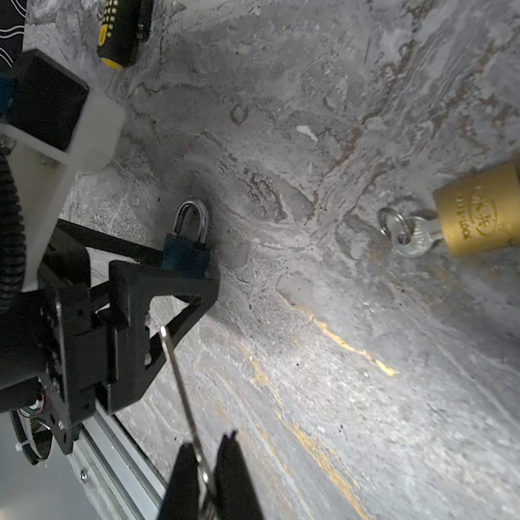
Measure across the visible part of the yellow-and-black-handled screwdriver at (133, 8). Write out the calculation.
Real size ≈ 3.6 cm
Edge pixels: (105, 4), (151, 12)
Apparent size = √((151 - 105)² + (12 - 4)²) = 47 px
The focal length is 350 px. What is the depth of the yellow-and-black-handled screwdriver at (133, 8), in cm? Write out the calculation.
Distance from the camera = focal length · real size / apparent size = 350 · 3.6 / 47 = 26.8 cm
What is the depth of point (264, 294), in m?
0.199
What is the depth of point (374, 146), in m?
0.157
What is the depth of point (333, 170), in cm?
17.0
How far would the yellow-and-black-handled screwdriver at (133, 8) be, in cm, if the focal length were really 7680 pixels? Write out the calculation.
Distance from the camera = focal length · real size / apparent size = 7680 · 3.6 / 47 = 588.3 cm
